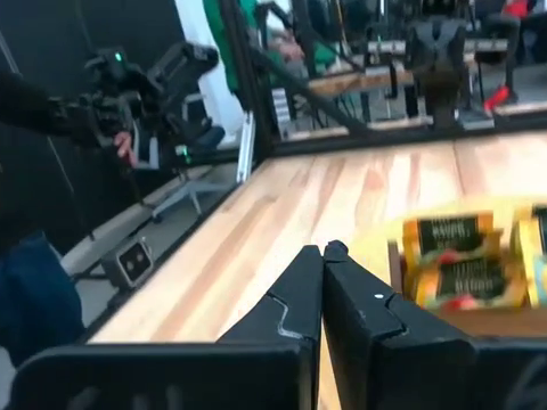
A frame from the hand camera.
Q: What's the range from the camera to the spot at pixel (532, 74)? Use centimeters. Answer in JSON.
A: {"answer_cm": 390}
Q: 130 centimetres: is the spot at pixel (62, 224) farther than that from the camera? Answer in JSON.
A: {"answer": true}
Q: How far does the camera sit from the spot at pixel (417, 23)? Use centimeters. Answer in JSON.
A: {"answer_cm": 47}
